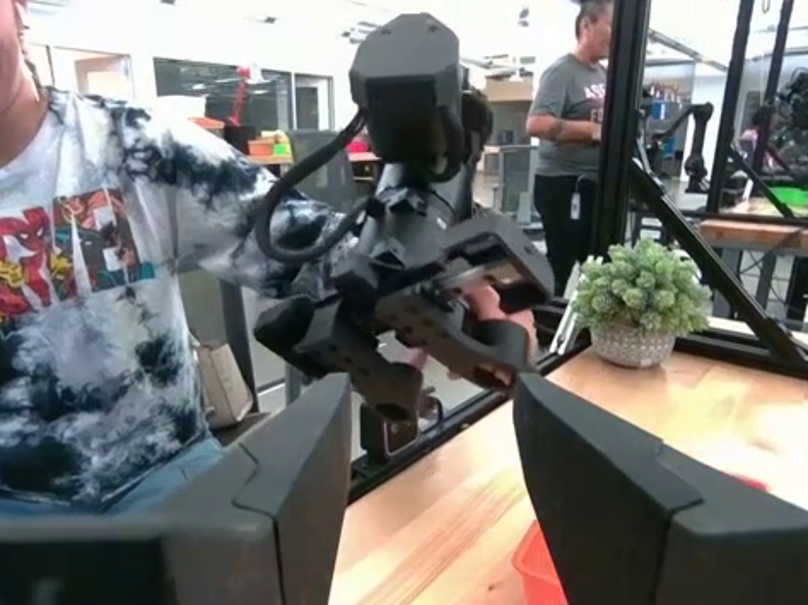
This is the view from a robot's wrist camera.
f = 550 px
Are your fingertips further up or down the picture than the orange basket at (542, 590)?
up
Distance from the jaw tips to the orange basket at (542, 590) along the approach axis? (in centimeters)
11.8 cm
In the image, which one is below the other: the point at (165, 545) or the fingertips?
the point at (165, 545)
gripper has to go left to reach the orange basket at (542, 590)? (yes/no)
no
